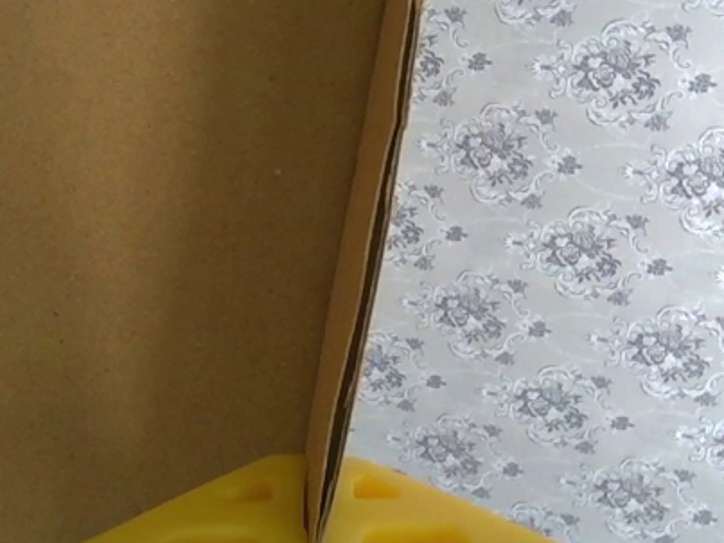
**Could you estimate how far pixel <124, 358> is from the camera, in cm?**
Approx. 13.2 centimeters

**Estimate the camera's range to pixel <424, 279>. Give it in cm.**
Approx. 50.8 centimeters

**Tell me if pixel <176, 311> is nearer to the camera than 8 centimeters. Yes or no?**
No

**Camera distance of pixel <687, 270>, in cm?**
Approx. 46.3 centimeters

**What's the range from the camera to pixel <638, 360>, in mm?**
Approx. 491 millimeters

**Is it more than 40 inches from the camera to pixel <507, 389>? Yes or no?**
No

